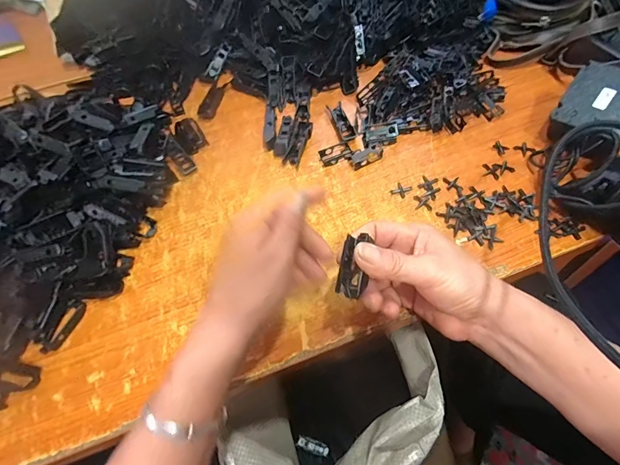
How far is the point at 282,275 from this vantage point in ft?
0.87

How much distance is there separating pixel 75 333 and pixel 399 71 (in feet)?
1.51

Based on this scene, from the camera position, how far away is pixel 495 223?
1.177 feet

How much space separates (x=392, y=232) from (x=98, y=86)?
48.3 centimetres

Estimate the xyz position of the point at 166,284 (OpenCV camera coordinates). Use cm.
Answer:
(-14.1, 5.2, 38.5)

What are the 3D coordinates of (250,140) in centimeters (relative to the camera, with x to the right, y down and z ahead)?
(-7.2, -11.6, 47.2)

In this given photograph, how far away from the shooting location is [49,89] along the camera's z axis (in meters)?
0.57

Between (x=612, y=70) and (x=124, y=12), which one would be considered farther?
(x=124, y=12)

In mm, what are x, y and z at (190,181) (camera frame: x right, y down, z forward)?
(-139, -61, 452)

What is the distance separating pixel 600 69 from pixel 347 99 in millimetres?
287

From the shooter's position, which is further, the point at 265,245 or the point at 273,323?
the point at 273,323

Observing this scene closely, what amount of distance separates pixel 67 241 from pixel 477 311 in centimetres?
38.0

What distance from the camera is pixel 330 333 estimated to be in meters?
0.33

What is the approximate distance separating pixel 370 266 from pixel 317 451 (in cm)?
52.6

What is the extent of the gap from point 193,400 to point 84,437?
0.15m

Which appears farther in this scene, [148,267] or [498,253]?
[148,267]

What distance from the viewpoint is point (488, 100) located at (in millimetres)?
438

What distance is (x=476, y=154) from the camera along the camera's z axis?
41.1 cm

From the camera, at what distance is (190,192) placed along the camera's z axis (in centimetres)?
44.4

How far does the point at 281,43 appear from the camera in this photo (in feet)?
1.67

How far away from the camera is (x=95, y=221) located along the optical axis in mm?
390

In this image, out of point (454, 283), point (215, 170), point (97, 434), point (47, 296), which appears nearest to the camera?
point (454, 283)

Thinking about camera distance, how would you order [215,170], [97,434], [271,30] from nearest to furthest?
[97,434] < [215,170] < [271,30]
